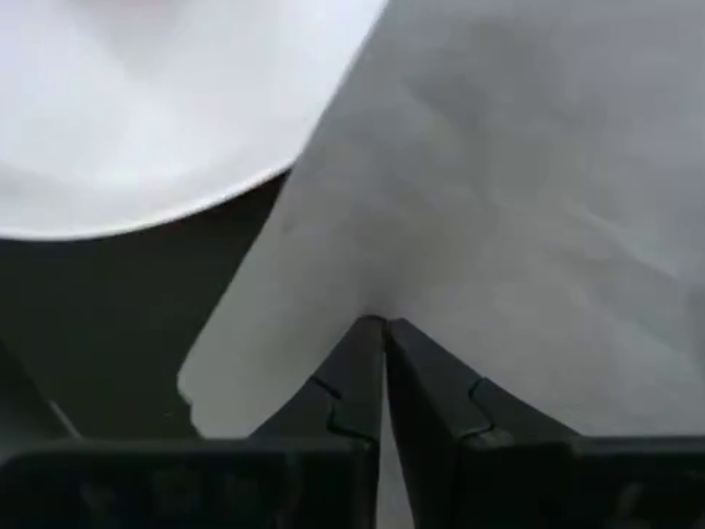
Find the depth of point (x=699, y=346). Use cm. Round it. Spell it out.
Ten centimetres.

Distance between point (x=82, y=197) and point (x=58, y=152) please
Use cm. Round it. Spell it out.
Two centimetres.

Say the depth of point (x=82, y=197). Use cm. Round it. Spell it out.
Thirteen centimetres.

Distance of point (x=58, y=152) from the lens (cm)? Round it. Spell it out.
Fourteen centimetres.

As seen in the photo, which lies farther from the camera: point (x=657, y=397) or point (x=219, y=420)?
Point (x=219, y=420).

